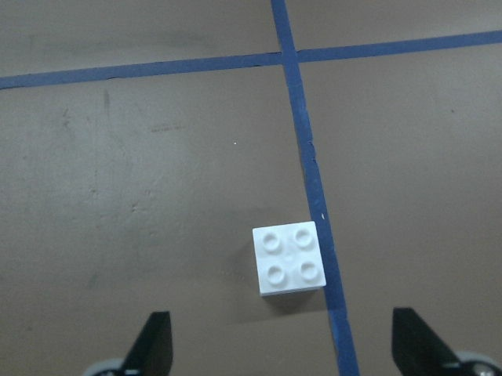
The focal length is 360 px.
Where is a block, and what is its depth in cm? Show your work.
Pixel: (286, 248)
Edges: (284, 225), (293, 292)
Size in the image = √((293 − 284)² + (292 − 225)²) = 68 px
Physical size ≈ 3.2 cm
Distance = focal length × physical size / size in the image = 360 × 3.2 / 68 = 16.9 cm
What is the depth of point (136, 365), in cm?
11.0
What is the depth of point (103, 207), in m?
0.206
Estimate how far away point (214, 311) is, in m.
0.188
